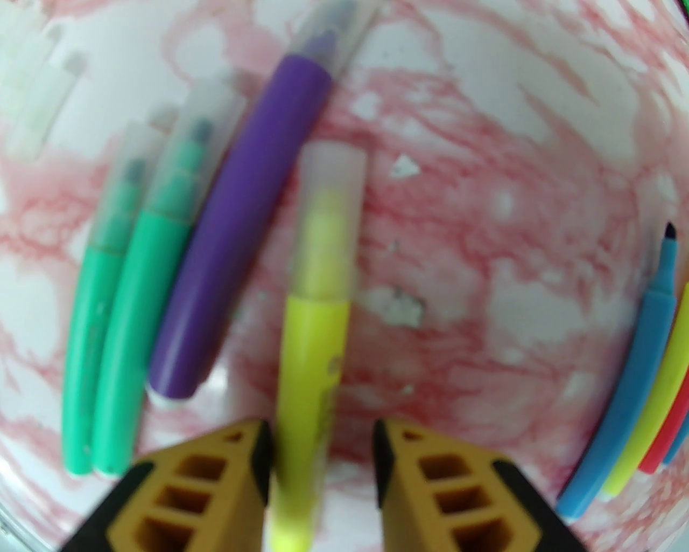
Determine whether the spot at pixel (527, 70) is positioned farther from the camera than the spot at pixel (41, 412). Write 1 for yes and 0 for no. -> 0
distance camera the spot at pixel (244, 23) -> That's 0.087 m.
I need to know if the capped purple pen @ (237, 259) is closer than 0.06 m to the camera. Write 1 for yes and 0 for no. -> 0
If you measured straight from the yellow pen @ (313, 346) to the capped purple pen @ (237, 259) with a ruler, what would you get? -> approx 0.026 m
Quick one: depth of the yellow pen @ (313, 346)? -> That's 0.080 m.
